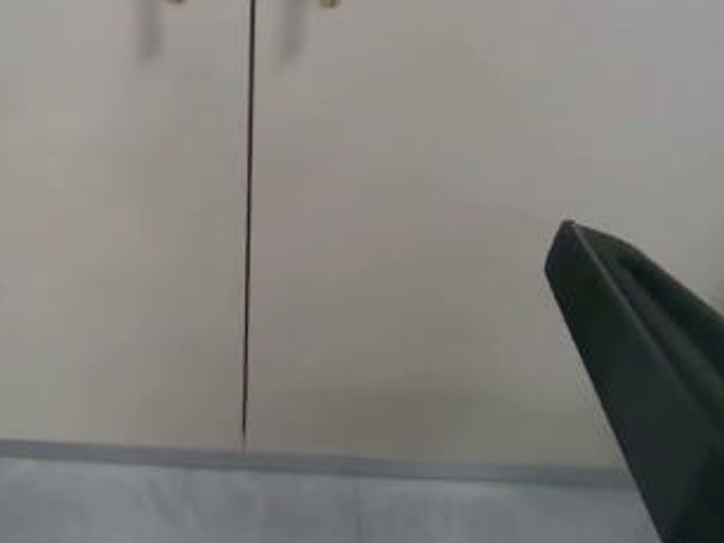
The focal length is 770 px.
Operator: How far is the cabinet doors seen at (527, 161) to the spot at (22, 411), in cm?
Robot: 43.9 centimeters
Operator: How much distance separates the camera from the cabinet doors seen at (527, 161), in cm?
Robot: 49.7 centimeters
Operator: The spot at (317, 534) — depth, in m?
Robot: 0.757 meters
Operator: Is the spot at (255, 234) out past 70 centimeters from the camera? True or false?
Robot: false
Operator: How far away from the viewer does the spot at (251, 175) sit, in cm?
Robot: 47.9 centimeters
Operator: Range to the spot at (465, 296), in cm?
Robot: 57.2 centimeters
